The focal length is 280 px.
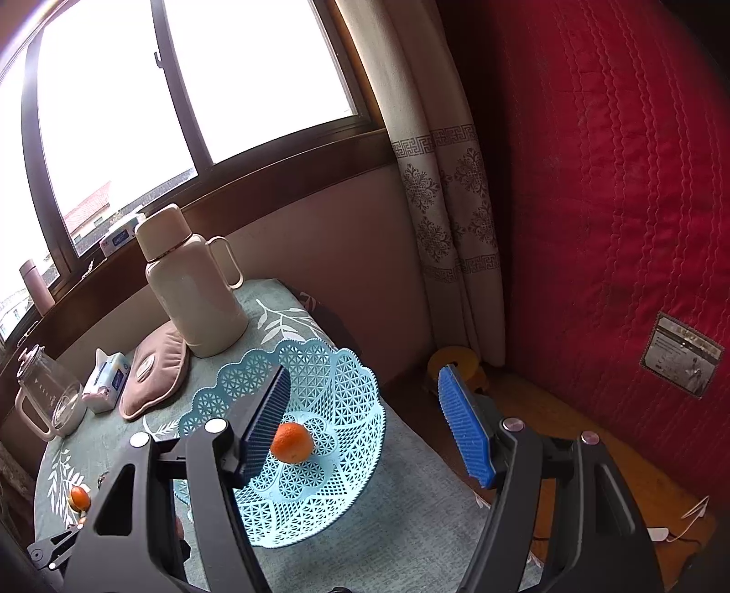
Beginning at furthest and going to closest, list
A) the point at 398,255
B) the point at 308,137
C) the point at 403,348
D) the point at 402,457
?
the point at 403,348
the point at 398,255
the point at 308,137
the point at 402,457

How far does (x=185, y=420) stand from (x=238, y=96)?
80.9 cm

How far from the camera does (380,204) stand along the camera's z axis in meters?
0.802

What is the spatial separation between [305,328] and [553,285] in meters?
0.721

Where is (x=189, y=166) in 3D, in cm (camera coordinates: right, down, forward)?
(-48.2, -37.3, 61.3)

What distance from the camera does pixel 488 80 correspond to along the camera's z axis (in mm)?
562

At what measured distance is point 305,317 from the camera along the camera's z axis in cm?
43.8

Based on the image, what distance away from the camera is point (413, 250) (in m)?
0.920

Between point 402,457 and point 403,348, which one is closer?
point 402,457

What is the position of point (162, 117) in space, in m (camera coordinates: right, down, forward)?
(-0.558, -0.511, 0.509)

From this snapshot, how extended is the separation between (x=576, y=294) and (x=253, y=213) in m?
0.897

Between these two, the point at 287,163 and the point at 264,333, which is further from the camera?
the point at 287,163

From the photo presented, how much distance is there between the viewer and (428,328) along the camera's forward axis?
1081mm

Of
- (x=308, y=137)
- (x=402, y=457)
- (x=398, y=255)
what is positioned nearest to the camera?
(x=402, y=457)

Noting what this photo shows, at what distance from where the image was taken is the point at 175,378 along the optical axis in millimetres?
346

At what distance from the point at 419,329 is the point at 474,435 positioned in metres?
0.999

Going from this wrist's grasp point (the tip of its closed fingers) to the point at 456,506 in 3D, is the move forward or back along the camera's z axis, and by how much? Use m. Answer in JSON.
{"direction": "forward", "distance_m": 0.030}

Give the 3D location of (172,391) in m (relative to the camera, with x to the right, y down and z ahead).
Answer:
(-0.283, 0.138, 0.335)

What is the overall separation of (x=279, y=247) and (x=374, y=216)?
0.294m

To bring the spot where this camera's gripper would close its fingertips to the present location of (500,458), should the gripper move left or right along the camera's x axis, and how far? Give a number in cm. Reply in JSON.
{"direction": "right", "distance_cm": 3.8}

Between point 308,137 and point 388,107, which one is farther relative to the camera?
point 308,137

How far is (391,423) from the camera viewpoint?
245 millimetres

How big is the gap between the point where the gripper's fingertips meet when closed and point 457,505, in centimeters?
14.1

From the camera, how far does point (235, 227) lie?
0.615 meters

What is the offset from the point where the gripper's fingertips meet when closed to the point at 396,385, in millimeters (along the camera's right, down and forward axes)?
(141, 312, 969)

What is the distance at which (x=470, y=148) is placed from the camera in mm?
651

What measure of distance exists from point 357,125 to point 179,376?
0.843m
